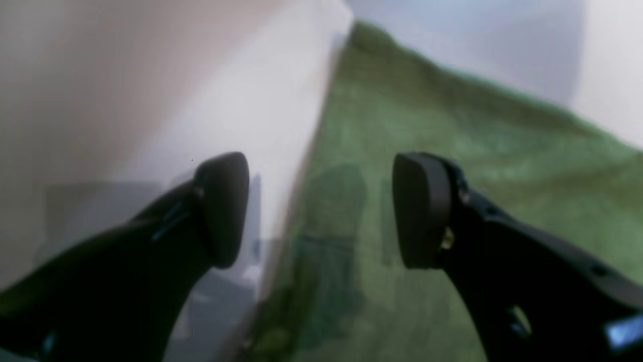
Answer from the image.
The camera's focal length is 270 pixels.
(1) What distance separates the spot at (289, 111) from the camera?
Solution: 144 millimeters
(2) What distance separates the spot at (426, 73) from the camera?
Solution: 154 millimeters
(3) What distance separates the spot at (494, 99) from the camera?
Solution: 157 millimeters
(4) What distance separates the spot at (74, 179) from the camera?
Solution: 130 millimeters
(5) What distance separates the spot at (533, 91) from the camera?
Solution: 160 millimeters
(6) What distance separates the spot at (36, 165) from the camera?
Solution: 128 millimeters
